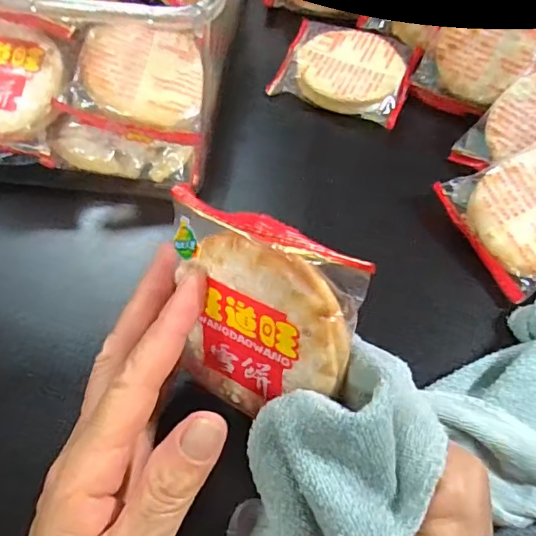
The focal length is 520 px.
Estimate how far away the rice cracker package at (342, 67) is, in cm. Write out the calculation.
Edge pixels: (285, 54), (408, 88)
Real size ≈ 9.7 cm
Size in pixels = sqrt((408 - 285)^2 + (88 - 54)^2) = 128 px
Depth = focal length * real size / size in pixels = 520 * 9.7 / 128 = 39.4 cm
